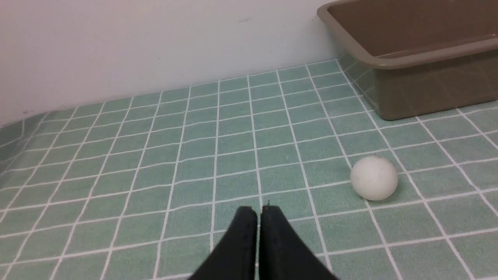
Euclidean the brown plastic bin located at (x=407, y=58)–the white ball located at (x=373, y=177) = 12.8 cm
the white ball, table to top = 3.1 cm
